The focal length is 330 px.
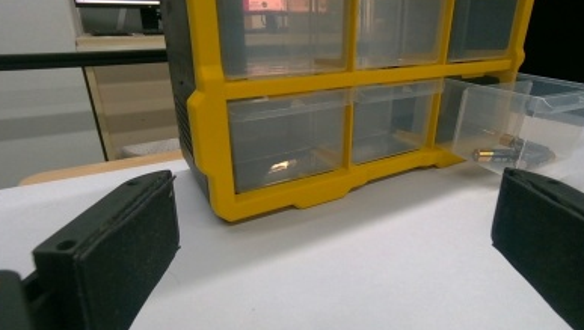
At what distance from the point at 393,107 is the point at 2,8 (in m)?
1.400

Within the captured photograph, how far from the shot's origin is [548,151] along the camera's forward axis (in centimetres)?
31.9

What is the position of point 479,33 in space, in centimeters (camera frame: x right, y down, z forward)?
(21.1, -14.9, 36.2)

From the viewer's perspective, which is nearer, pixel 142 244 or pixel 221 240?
pixel 142 244

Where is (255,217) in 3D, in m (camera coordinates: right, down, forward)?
(-0.033, 0.048, 0.299)

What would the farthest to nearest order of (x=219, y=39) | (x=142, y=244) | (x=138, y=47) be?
(x=138, y=47)
(x=219, y=39)
(x=142, y=244)

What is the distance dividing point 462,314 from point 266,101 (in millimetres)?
197

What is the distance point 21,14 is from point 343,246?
1428 millimetres

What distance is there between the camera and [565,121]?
1.013 ft

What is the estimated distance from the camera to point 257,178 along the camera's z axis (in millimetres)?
292

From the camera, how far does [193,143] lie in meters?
0.249

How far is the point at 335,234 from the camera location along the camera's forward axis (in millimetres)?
273

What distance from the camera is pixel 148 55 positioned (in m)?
0.967

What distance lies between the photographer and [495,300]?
205mm

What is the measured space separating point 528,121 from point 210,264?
297mm

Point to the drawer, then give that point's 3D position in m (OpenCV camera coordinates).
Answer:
[524, 116], at (0.208, -0.043, 0.287)

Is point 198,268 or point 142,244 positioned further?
point 198,268

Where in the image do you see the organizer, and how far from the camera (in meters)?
(207, 116), 0.235 meters

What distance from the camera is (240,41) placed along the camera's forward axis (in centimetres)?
23.9
